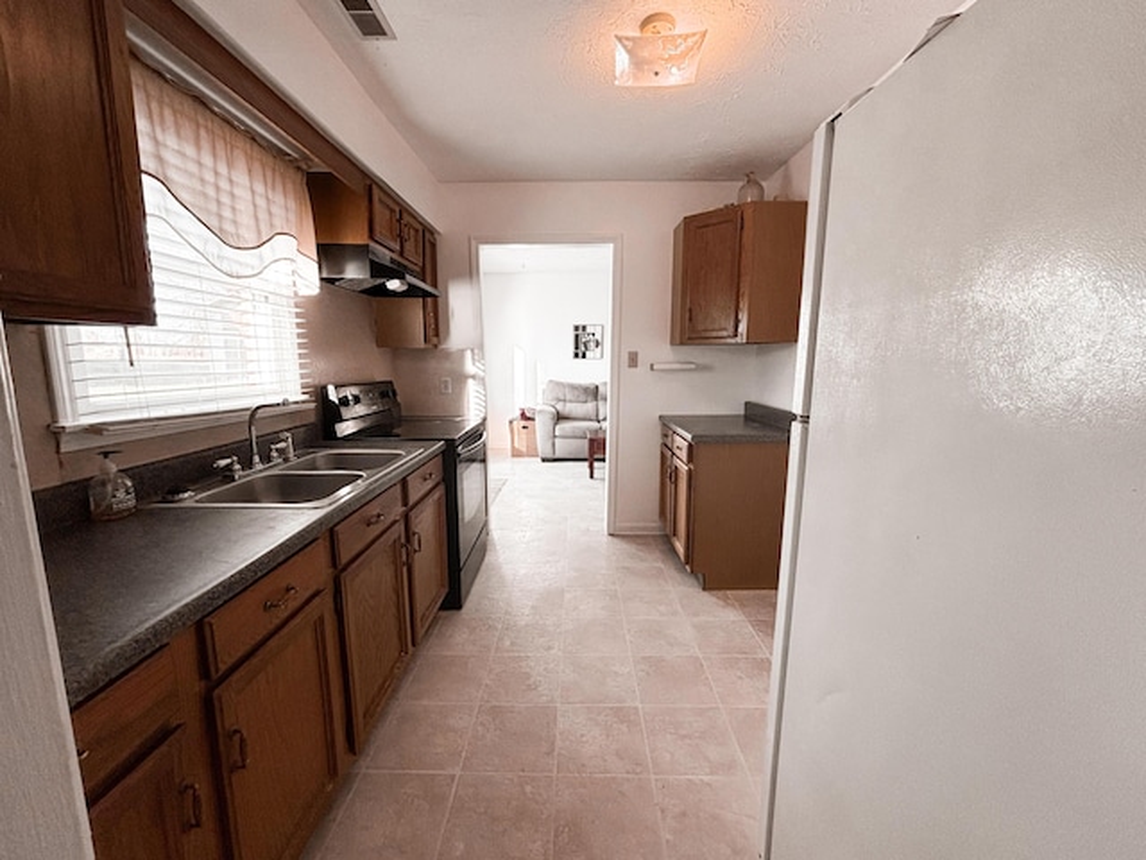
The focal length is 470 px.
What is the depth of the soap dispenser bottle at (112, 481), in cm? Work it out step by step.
Opposite edges: (110, 450), (110, 519)
Actual span ≈ 17.4 cm
Apparent span = 519 - 450 = 69 px
Depth = focal length × actual span / apparent span = 470 × 17.4 / 69 = 118.5 cm
